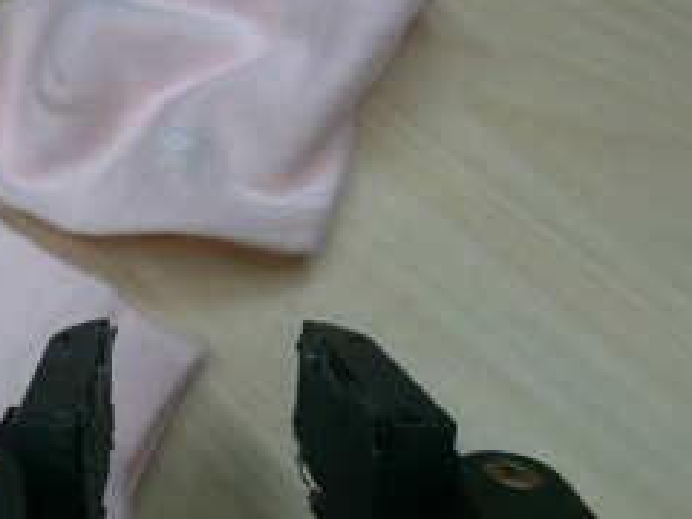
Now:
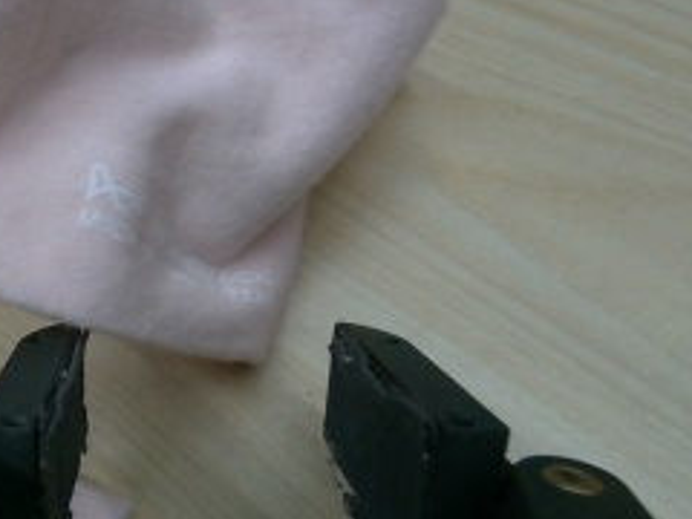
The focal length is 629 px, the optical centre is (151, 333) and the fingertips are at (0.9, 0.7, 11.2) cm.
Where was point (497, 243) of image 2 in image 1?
[525, 171]
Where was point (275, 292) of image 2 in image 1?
[328, 197]
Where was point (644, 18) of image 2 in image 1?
out of view
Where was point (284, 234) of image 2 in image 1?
[334, 147]
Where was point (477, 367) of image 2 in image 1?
[500, 269]
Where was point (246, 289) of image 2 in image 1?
[299, 200]
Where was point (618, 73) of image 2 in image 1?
[642, 43]
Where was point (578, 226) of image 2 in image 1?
[594, 164]
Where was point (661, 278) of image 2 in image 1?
[659, 212]
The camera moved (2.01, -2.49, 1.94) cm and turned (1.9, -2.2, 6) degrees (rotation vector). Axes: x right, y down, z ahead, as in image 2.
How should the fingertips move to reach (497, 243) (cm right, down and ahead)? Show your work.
Match in image 1: (525, 171)
Lens distortion: small
Without the rotation = (525, 171) rotated by (-1.9, 2.2, -6) degrees = (536, 150)
Disparity in y = 150 − 243 = -93 px
Pixels from centre = 150 − 333 = -183 px
Depth = (focal length × move down − pixels from centre × move ahead) ÷ disparity = (629 × (-2.49) − (-183) × 1.94) ÷ (-93) = (-1566.21 − (-355.02)) ÷ (-93) = -1211.19 ÷ (-93) = 13.0 cm
Right of the camera = (x − centre x) × depth ÷ focal length = (497 − 151) × 13.0 ÷ 629 = 7.2 cm
Down from the camera = (y − centre y) × depth ÷ focal length = (243 − 333) × 13.0 ÷ 629 = -1.9 cm
Offset = (right, down, depth) − fingertips = (7.2, -1.9, 13.0) − (0.9, 0.7, 11.2) = (6.3, -2.6, 1.8) cm
Between the fingers? no
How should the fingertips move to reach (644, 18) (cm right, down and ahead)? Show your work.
Match in image 1: out of view, so can't triangulate
Depth ≈ 14.3 cm
Right of the camera = (x − centre x) × depth ÷ focal length = (644 − 151) × 14.3 ÷ 629 = 11.2 cm
Down from the camera = (y − centre y) × depth ÷ focal length = (18 − 333) × 14.3 ÷ 629 = -7.2 cm
Offset = (right, down, depth) − fingertips = (11.2, -7.2, 14.3) − (0.9, 0.7, 11.2) = (10.3, -7.9, 3.1) cm
Between the fingers? no
